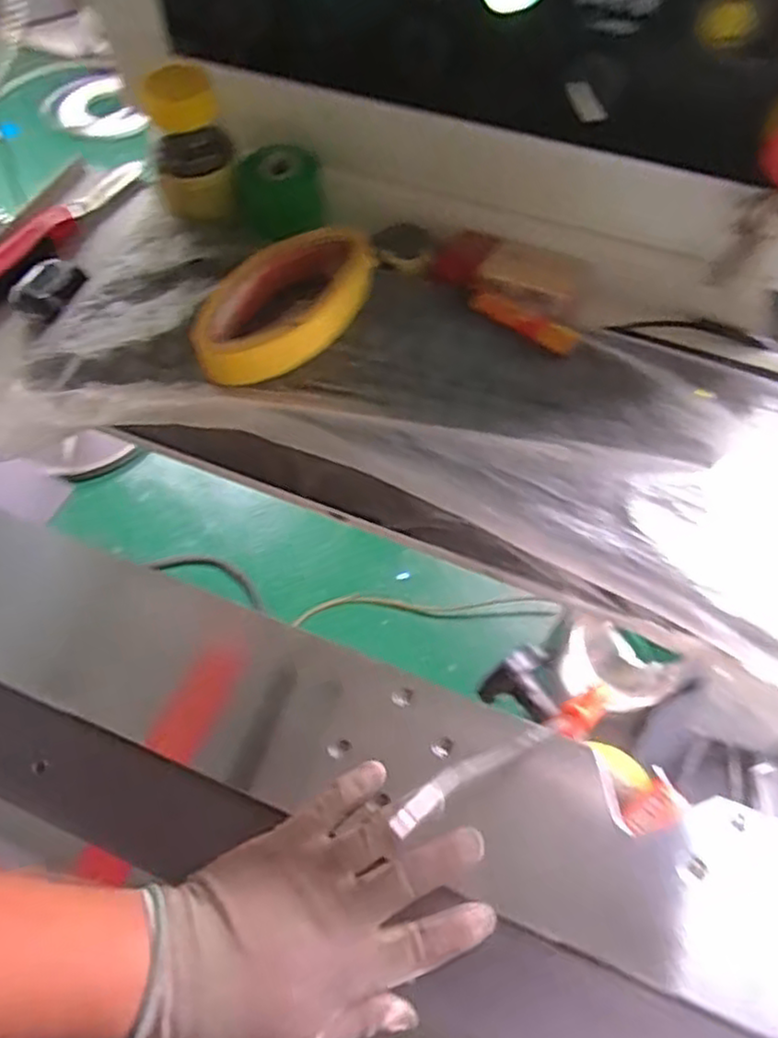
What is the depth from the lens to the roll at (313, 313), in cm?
42.7
